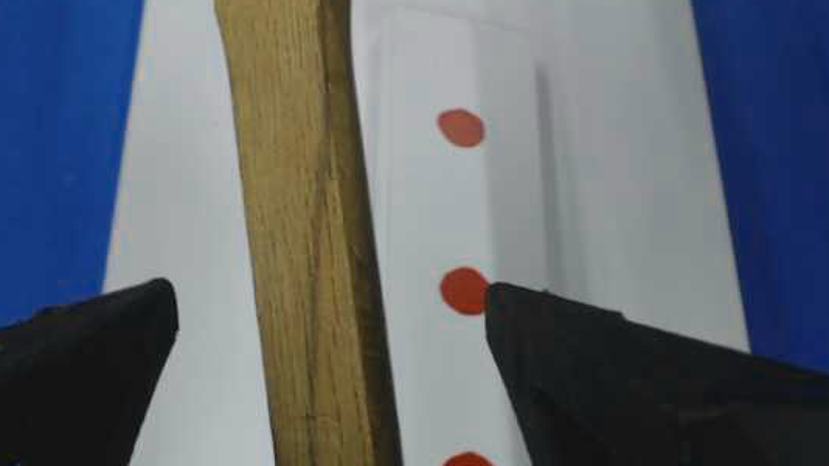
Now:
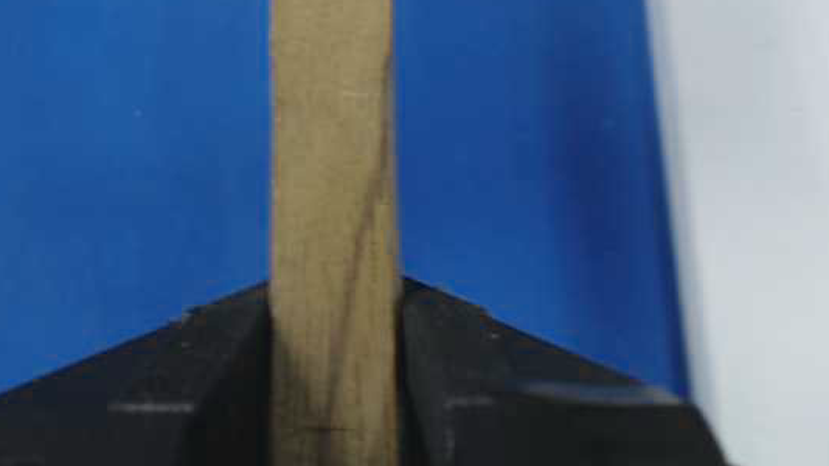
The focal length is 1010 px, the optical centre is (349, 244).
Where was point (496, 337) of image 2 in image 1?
on the gripper
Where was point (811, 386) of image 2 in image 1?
[179, 424]
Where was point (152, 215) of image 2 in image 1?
out of view
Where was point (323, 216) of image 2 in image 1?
moved
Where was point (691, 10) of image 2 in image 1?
[159, 92]
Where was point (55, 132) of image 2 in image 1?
out of view
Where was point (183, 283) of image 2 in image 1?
out of view
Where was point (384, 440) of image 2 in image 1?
moved
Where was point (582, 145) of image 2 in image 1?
[32, 199]
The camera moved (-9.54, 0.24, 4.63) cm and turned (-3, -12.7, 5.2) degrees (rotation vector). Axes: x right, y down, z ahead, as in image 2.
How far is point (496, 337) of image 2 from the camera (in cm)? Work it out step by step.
Match in image 1: it moves with the camera, so can't triangulate
Estimated depth ≈ 11.2 cm
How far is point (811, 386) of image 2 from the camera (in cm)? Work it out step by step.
Match in image 1: (179, 424)
Lens distortion: small
Without the rotation = (179, 424) rotated by (3, 12.7, -5.2) degrees = (419, 372)
Disparity in x = 419 - 811 = -392 px
Pixels from centre = 419 - 349 = 70 px
Depth = (focal length * move right - pixels from centre * move ahead) / disparity = (1010 * (-9.54) - 70 * 4.63) / (-392) = (-9635.4 - 324.1) / (-392) = -9959.5 / (-392) = 25.4 cm
